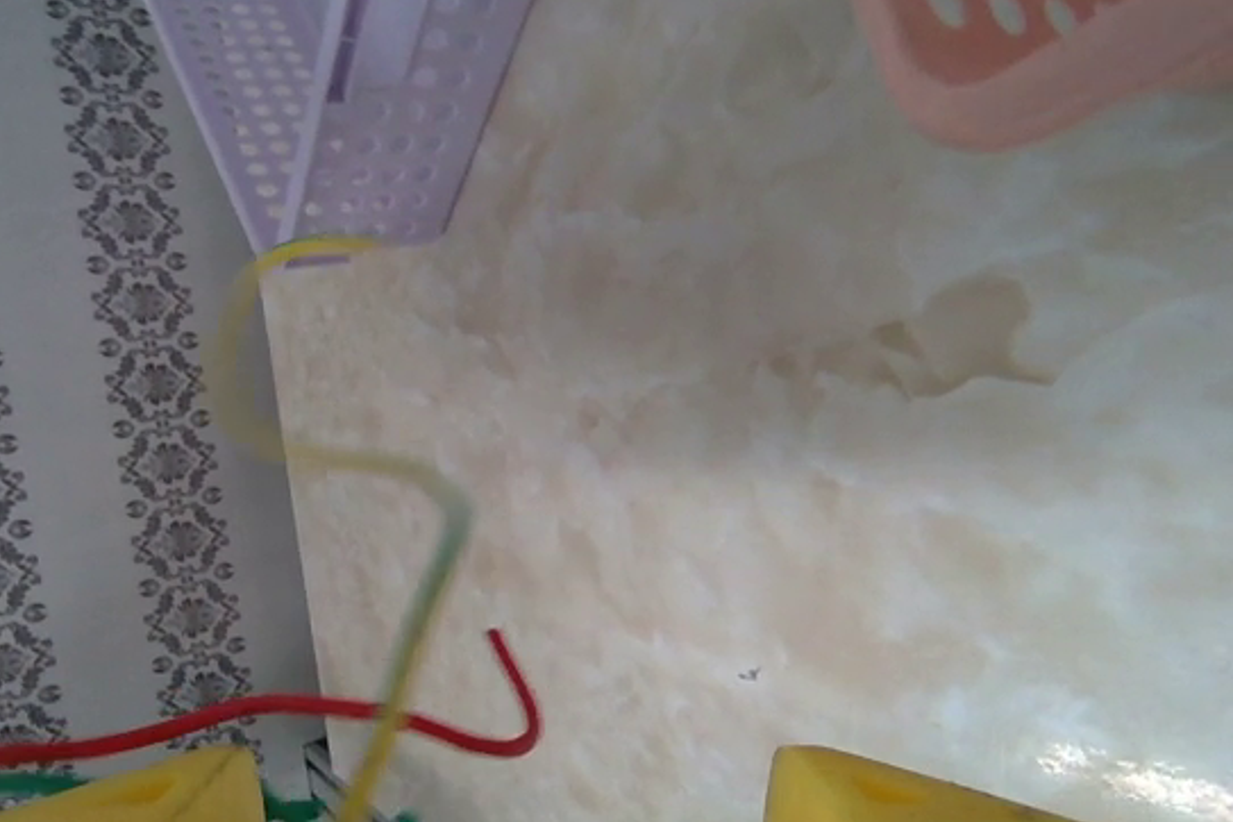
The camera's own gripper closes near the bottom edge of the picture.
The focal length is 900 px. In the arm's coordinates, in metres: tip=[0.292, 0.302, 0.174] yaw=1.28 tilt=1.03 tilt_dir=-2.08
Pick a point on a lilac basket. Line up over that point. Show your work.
Lilac basket: at (339, 32)
Where the gripper would land: (1203, 514)
Offset right in the image: about -0.222 m
Offset up in the image: about 0.114 m
Image right, in the arm's axes = (cos(yaw), sin(yaw)) = (cos(1.28), sin(1.28)) = (0.287, 0.958)
Image up, in the arm's axes = (-sin(yaw), cos(yaw)) = (-0.958, 0.287)
Move = offset right * image right + offset up * image up = -0.222 * (0.287, 0.958) + 0.114 * (-0.958, 0.287) = (-0.173, -0.180) m
Goal = tip + move = (0.292, 0.302) + (-0.173, -0.180) = (0.119, 0.122) m
Length of the move = sqrt((-0.173)^2 + (-0.180)^2) = 0.250 m
Lined up before moving (within 0.02 m)? 0.250 >= 0.02, so no
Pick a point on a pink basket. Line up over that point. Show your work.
Pink basket: at (1016, 12)
Where the gripper would land: (1203, 514)
Offset right in the image: about -0.021 m
Offset up in the image: about 0.090 m
Image right, in the arm's axes = (cos(yaw), sin(yaw)) = (cos(1.28), sin(1.28)) = (0.287, 0.958)
Image up, in the arm's axes = (-sin(yaw), cos(yaw)) = (-0.958, 0.287)
Move = offset right * image right + offset up * image up = -0.021 * (0.287, 0.958) + 0.090 * (-0.958, 0.287) = (-0.092, 0.006) m
Goal = tip + move = (0.292, 0.302) + (-0.092, 0.006) = (0.200, 0.308) m
Length of the move = sqrt((-0.092)^2 + 0.006^2) = 0.092 m
Lined up before moving (within 0.02 m)? 0.092 >= 0.02, so no
